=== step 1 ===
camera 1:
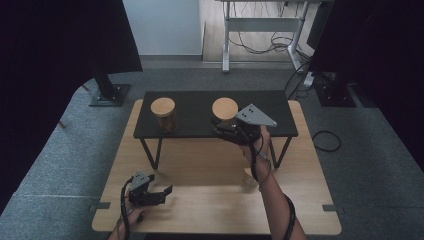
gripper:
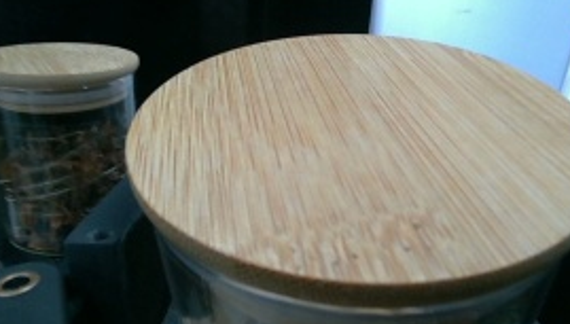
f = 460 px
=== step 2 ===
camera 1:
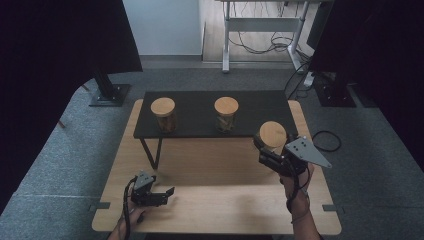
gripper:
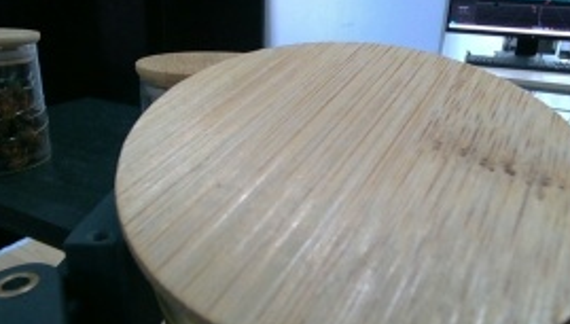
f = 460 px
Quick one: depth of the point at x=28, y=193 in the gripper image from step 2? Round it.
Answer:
0.3 m.
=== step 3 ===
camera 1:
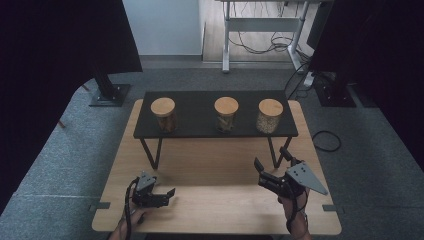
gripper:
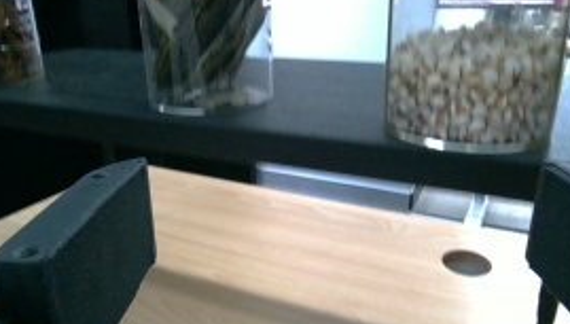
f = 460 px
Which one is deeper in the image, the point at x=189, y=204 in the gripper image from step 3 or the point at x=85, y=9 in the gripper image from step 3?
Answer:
The point at x=85, y=9 in the gripper image from step 3.
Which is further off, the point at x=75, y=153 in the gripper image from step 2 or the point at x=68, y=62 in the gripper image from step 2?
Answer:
The point at x=68, y=62 in the gripper image from step 2.
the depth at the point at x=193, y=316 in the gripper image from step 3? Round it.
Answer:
0.4 m.
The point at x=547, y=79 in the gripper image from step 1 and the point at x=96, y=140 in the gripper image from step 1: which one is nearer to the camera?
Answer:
The point at x=96, y=140 in the gripper image from step 1.
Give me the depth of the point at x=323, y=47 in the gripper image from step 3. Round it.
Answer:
1.9 m.
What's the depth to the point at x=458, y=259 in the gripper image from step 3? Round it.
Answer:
0.5 m.
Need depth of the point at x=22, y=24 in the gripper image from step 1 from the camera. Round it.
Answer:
1.1 m.
